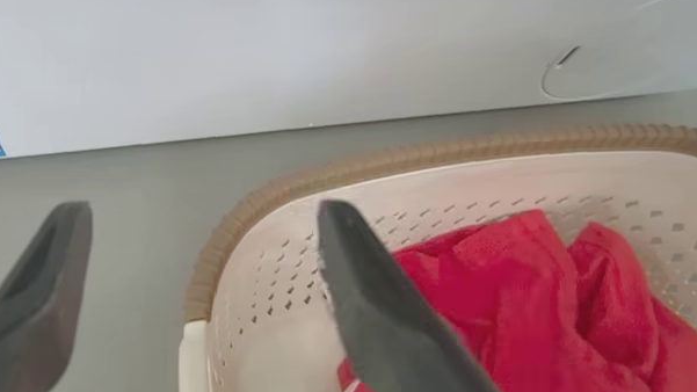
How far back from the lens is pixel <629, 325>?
30.7 cm
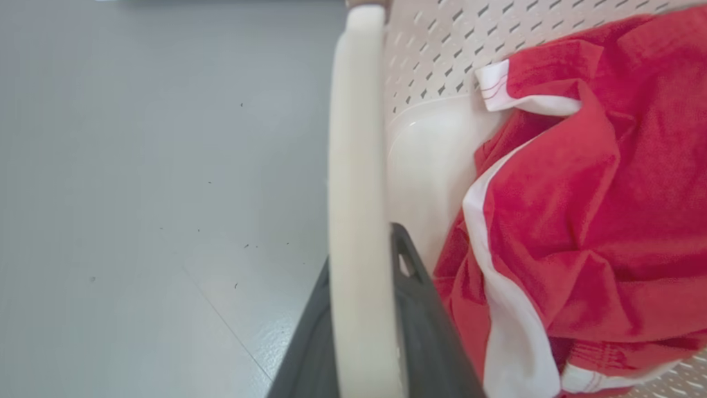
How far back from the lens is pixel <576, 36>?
16.5 cm
